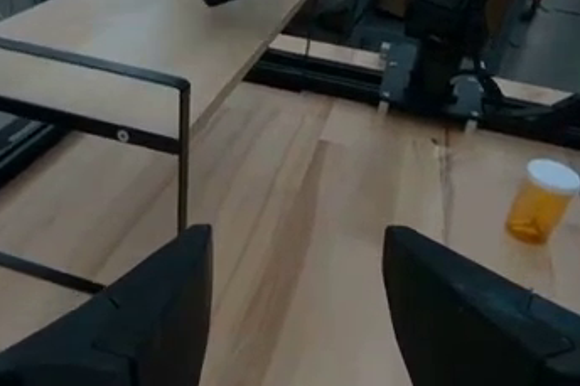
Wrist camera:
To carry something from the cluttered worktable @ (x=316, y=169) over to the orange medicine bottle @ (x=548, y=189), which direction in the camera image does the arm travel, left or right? Right
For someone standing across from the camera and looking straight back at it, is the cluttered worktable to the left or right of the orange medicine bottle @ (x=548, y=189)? Right
